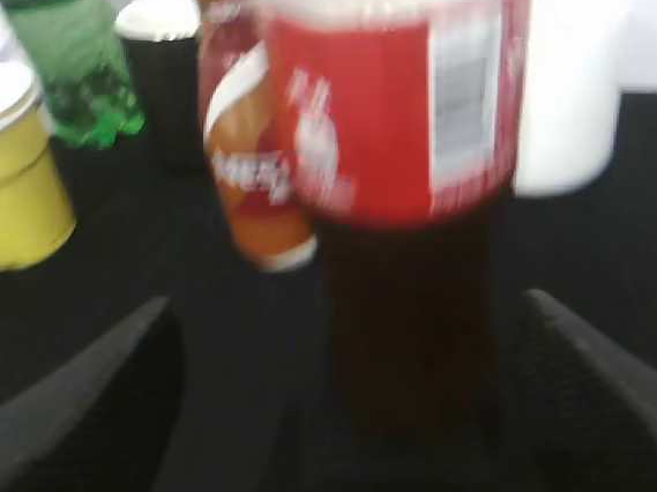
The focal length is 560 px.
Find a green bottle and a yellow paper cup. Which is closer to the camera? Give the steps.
Green bottle: at (59, 12), depth ~ 32.7 cm
Yellow paper cup: at (29, 220), depth ~ 28.2 cm
Compare the depths: 28.2 < 32.7
Closer to the camera: yellow paper cup
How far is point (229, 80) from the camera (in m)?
0.218
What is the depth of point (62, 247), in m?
0.300
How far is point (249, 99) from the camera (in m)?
0.219
